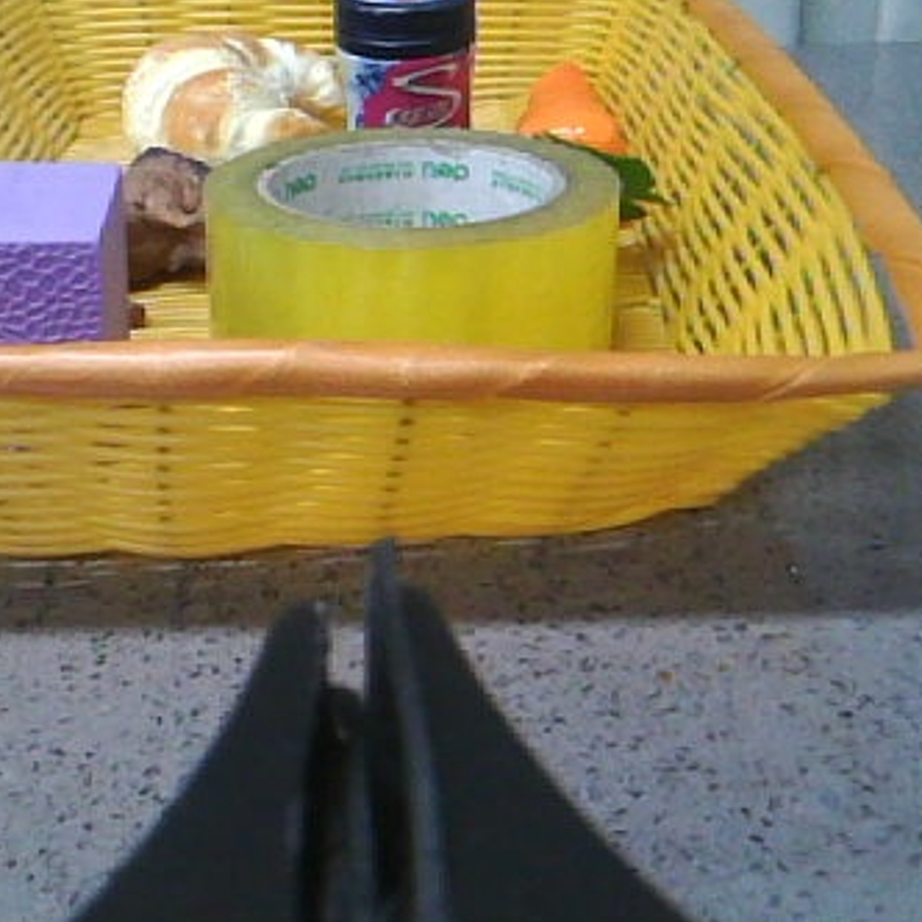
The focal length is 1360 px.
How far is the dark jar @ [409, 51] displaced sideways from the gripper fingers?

The sideways correction needed to align the end effector with the dark jar @ [409, 51] is 0.019 m to the right.

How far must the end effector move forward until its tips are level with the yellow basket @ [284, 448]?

The approach-axis offset between the TCP and the yellow basket @ [284, 448] is 0.141 m.

